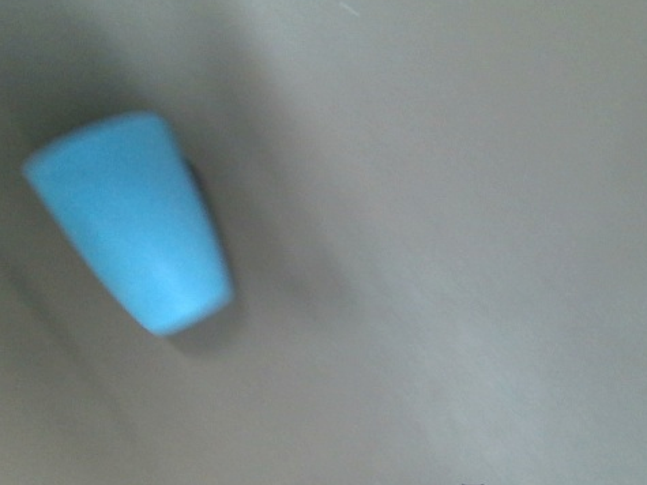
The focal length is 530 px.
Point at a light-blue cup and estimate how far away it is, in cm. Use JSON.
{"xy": [115, 184], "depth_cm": 25.8}
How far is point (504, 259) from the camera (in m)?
0.335
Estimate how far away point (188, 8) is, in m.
0.309
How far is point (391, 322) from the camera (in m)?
0.339
